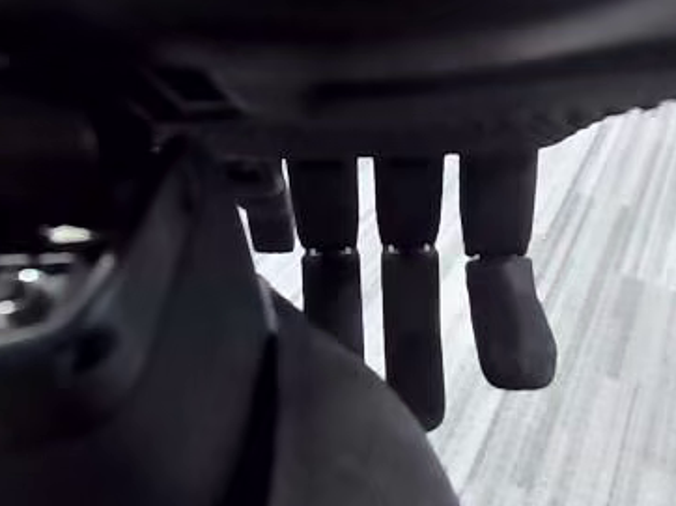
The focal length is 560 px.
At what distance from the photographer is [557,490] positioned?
0.663 meters

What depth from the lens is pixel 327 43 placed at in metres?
0.054

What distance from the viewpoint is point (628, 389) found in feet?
2.489

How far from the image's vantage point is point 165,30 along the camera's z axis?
52 millimetres

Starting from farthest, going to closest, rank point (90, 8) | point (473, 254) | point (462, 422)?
point (462, 422) → point (473, 254) → point (90, 8)

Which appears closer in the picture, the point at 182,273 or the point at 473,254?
the point at 182,273

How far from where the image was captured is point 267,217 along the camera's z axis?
134 millimetres

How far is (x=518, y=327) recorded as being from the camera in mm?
143

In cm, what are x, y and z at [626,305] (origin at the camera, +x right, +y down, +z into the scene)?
(42.6, 7.8, 85.4)

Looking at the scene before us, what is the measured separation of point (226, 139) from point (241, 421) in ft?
0.117

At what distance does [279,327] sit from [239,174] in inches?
1.62

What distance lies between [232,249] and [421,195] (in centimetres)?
6.5

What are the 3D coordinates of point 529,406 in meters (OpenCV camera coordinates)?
(0.245, 0.198, 0.738)

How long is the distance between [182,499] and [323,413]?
0.020 meters

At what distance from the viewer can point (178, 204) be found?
0.061m

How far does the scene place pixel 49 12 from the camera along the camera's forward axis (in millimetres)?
50

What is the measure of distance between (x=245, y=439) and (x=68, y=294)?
0.106 feet

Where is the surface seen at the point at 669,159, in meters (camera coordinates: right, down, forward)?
(0.631, -0.177, 1.099)

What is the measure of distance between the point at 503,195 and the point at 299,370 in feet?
0.244

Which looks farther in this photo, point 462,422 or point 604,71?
point 462,422

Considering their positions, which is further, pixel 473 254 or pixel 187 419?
pixel 473 254

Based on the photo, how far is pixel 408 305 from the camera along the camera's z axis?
14.5cm

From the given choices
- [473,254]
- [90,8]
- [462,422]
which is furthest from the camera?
[462,422]
